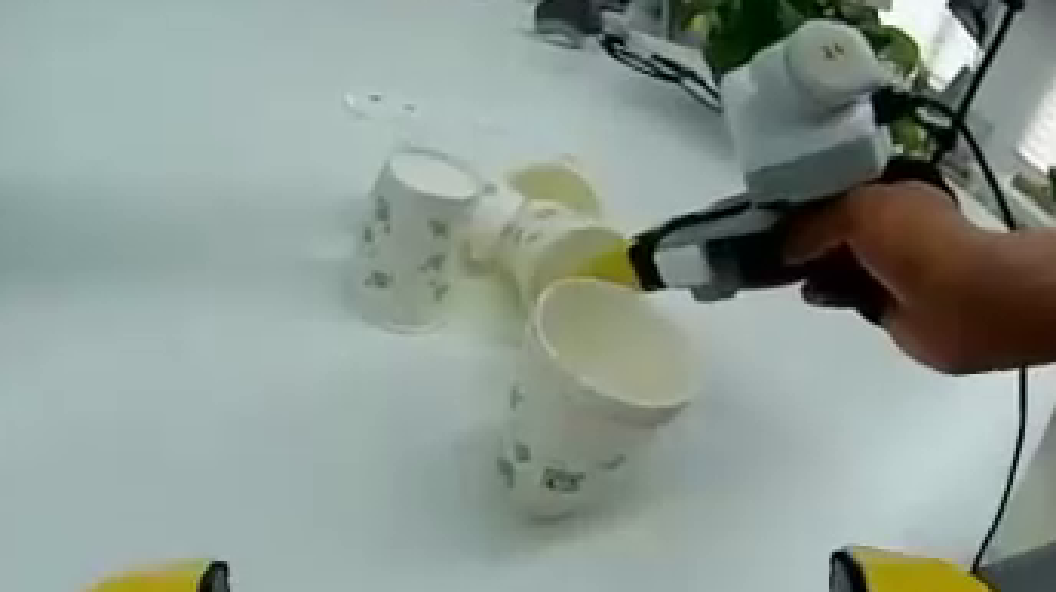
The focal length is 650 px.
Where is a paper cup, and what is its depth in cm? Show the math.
Pixel: (554, 240)
Edges: (506, 269), (587, 219)
Apparent size = √((587 - 506)² + (269 - 219)²) = 95 px
Real size ≈ 5.5 cm
Depth = focal length · real size / apparent size = 650 · 5.5 / 95 = 37.6 cm
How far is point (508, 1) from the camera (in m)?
1.217
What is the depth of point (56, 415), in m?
0.231
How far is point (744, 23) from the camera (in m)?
0.829
